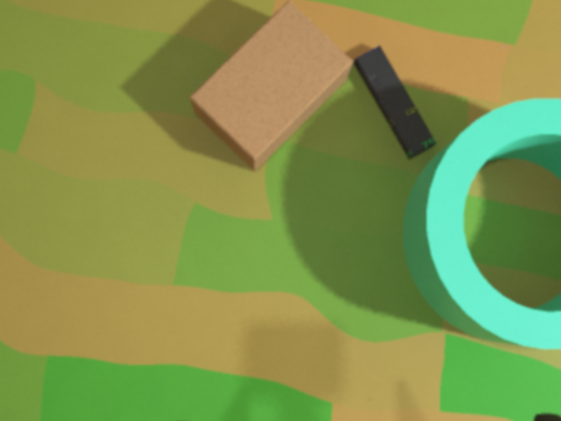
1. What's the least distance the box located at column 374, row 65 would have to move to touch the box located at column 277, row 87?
0.7 centimetres
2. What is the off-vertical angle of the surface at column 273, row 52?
90 degrees
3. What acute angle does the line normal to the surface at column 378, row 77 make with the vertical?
1 degree
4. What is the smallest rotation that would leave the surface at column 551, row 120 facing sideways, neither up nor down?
90 degrees
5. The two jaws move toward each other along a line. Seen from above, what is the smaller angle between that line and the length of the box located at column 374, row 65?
62 degrees
